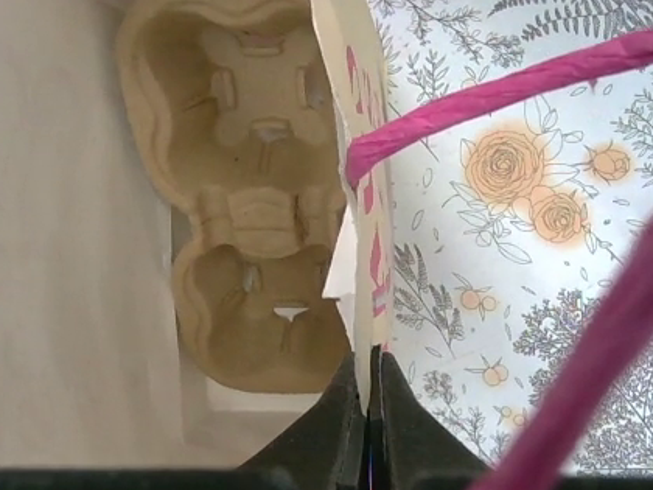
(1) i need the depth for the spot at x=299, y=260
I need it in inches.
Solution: ~12.7 inches
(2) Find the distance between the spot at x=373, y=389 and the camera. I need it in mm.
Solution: ~115 millimeters
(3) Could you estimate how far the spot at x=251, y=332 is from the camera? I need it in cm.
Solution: ~33.2 centimeters
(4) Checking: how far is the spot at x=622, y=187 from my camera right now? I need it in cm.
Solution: ~32.2 centimeters
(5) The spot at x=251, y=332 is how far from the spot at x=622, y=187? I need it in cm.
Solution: ~21.6 centimeters
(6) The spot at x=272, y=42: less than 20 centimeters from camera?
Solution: No
